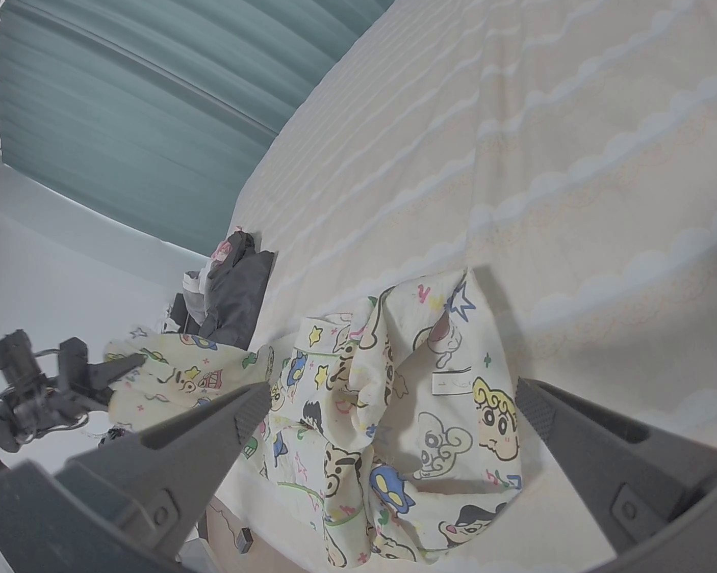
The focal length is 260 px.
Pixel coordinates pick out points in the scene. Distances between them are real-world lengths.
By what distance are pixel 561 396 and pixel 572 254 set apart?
0.102m

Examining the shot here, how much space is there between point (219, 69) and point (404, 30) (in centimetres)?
124.0

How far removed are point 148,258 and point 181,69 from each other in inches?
68.93

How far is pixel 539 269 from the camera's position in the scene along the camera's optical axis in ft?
0.458

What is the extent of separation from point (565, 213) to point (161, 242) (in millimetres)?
2981

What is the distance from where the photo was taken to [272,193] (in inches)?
31.01

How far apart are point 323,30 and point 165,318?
8.353ft

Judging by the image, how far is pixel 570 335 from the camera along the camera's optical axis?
0.118 m

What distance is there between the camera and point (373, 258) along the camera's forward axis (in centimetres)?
27.5

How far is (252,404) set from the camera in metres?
0.088

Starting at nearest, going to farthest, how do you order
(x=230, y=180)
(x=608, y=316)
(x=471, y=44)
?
(x=608, y=316), (x=471, y=44), (x=230, y=180)

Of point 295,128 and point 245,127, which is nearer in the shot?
point 295,128

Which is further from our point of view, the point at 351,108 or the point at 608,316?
the point at 351,108

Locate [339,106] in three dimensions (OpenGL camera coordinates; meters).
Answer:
(-0.058, 0.455, -0.582)

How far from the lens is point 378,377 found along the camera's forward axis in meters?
0.167

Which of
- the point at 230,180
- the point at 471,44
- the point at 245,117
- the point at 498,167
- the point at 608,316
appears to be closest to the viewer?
the point at 608,316

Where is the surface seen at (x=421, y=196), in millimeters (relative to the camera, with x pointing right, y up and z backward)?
(60, 87, -241)

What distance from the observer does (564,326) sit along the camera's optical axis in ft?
0.400

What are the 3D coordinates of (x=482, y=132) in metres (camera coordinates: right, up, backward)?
(0.107, 0.133, -0.190)

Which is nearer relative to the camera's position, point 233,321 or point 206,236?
point 233,321

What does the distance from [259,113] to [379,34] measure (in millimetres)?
1040

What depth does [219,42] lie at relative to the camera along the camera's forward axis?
95.0 centimetres

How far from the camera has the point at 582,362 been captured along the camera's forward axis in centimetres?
10.9
